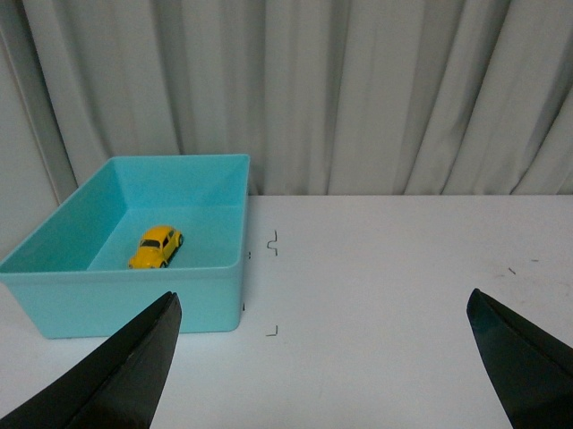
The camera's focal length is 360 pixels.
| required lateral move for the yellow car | left |
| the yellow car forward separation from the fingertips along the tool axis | 31.7 centimetres |
